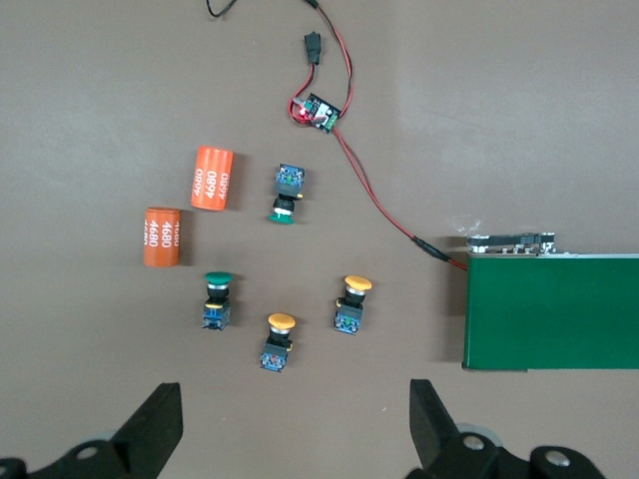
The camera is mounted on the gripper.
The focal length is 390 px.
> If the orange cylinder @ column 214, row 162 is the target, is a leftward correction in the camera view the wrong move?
no
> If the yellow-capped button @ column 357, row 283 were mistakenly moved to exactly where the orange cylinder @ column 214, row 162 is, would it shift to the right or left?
left
